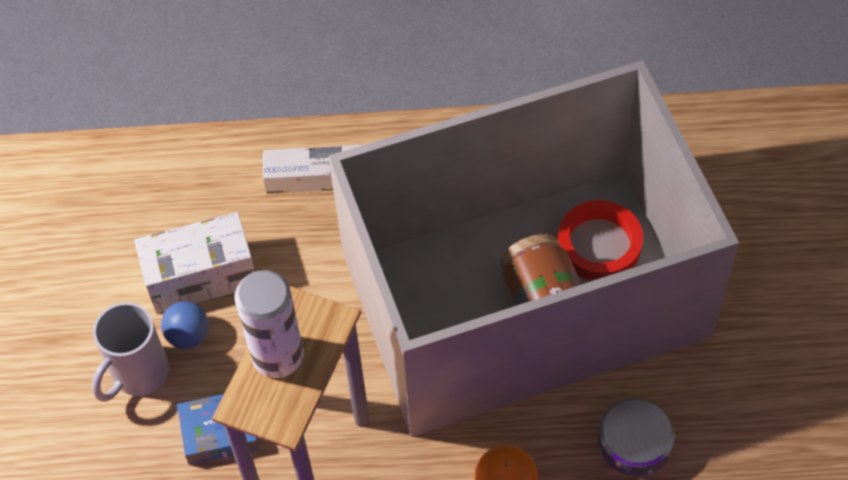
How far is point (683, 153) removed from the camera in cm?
174.4

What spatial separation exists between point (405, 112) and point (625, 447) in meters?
0.552

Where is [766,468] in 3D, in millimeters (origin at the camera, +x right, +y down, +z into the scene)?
(389, 259, 1786)

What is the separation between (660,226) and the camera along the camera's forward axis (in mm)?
1908

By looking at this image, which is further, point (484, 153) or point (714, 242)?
point (484, 153)

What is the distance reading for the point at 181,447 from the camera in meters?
1.821

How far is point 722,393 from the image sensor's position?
6.021ft

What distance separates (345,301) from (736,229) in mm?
492

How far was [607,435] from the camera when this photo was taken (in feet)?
5.823

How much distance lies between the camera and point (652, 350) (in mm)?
1847

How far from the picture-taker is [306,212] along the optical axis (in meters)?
1.979

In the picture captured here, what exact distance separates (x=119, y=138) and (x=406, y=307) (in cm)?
45.5

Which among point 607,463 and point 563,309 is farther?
point 607,463

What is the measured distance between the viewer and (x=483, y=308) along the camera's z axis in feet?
6.229

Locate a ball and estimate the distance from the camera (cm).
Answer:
(184, 325), 184.2 cm

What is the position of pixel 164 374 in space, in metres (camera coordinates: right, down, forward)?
(-0.306, 0.159, 1.856)

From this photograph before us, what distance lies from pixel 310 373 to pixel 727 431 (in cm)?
52.2

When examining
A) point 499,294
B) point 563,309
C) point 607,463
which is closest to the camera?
point 563,309
